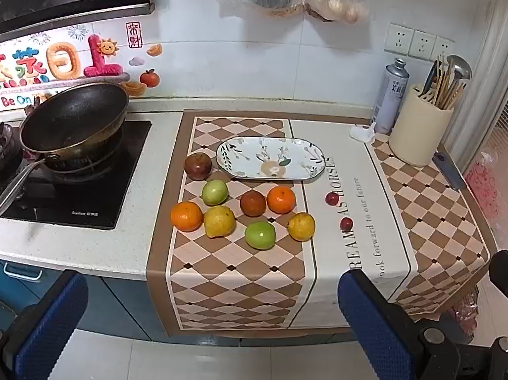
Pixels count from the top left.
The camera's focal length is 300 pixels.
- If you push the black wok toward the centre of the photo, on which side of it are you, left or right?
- Left
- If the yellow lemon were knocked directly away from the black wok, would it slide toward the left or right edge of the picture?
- Right
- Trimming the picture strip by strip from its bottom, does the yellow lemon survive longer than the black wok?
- No
